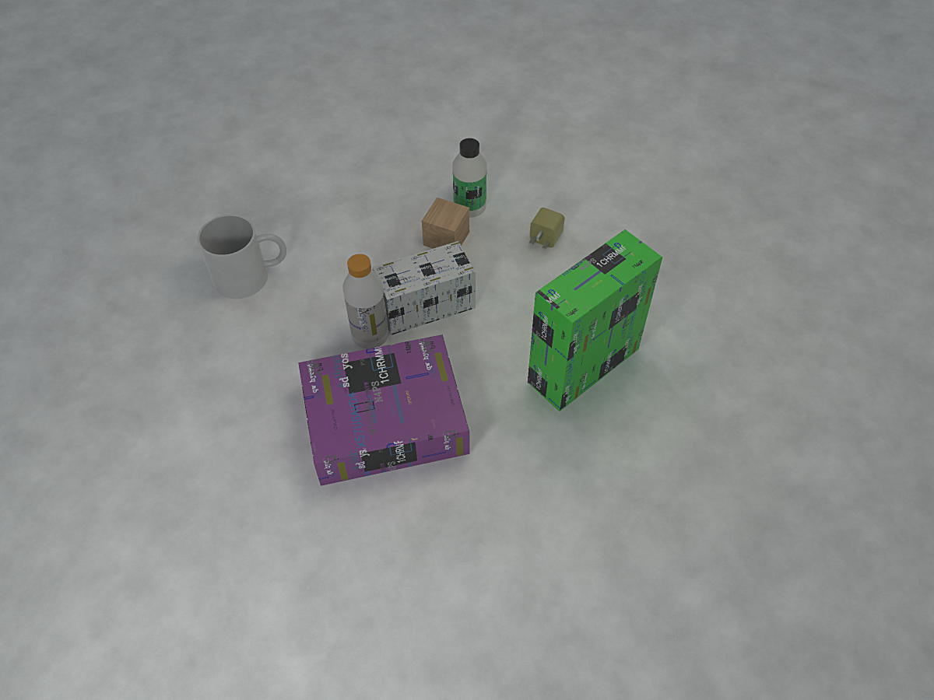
distant one of the plug at 546,228, the box at 383,410	The plug
the bottle at 365,303 z-depth	1.15 meters
the spot at 280,248 range from camera	1.27 meters
depth reading for the spot at 663,270	1.32 meters
distant one of the spot at 706,355, the spot at 630,283	The spot at 706,355
